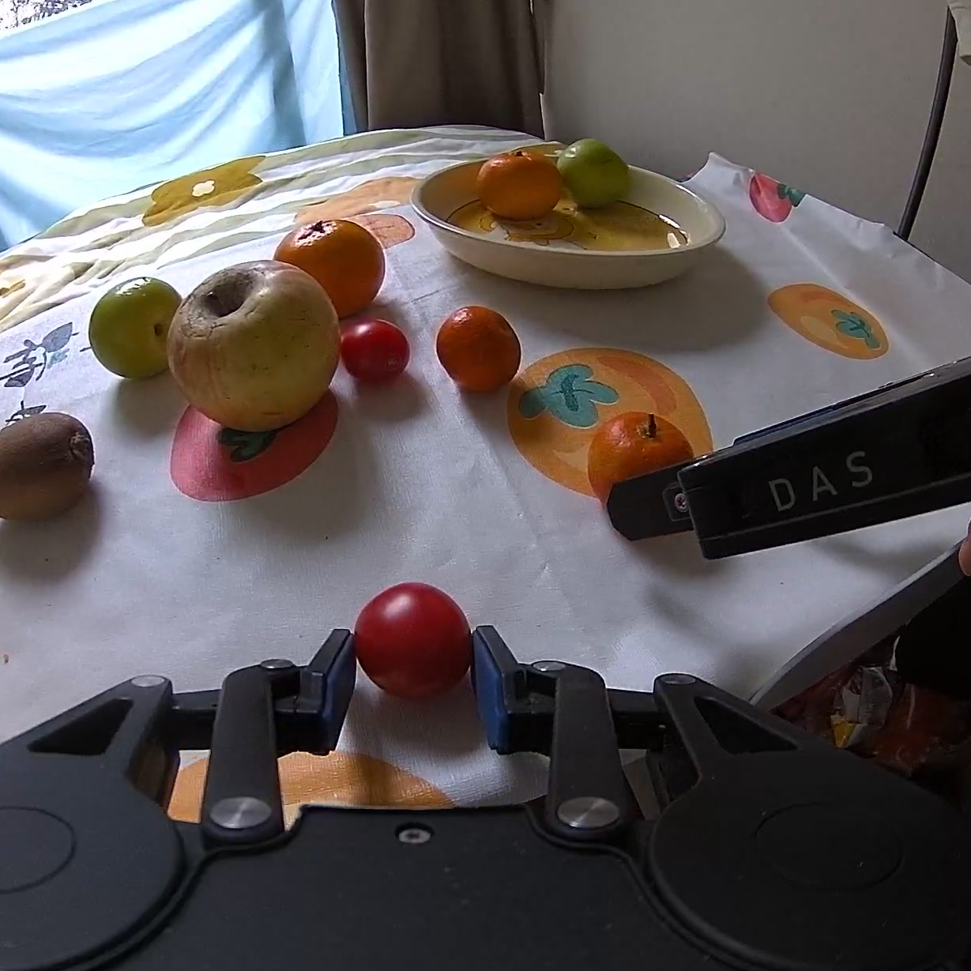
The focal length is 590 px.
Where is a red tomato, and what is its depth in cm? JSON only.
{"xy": [413, 637], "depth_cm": 14.2}
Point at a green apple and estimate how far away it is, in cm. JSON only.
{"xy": [128, 331], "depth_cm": 25.9}
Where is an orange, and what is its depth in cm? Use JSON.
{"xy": [338, 252], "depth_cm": 27.6}
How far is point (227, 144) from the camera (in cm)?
134.6
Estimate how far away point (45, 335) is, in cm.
34.6
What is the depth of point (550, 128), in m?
1.325
